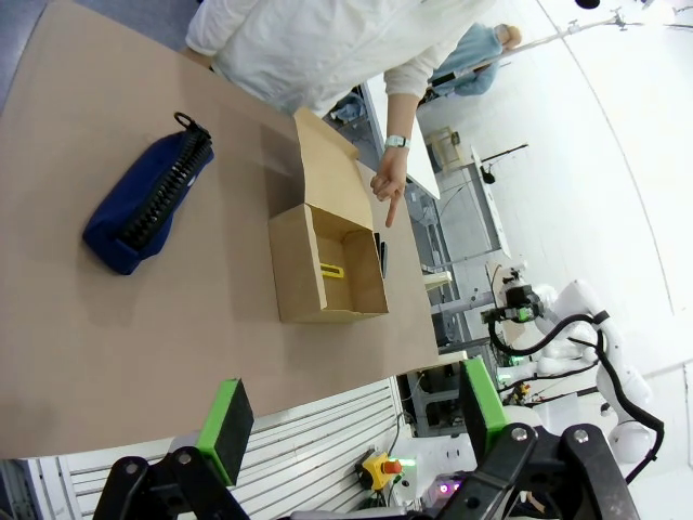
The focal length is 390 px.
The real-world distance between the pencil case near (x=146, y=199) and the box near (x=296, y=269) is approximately 11.9 inches.
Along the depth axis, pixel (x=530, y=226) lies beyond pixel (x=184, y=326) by 142.0 inches.
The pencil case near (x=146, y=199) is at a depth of 14.4 inches.
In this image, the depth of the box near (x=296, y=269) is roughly 24.8 inches.
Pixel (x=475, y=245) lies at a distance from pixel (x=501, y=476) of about 170.9 inches.
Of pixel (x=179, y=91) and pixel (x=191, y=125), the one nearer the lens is pixel (x=191, y=125).
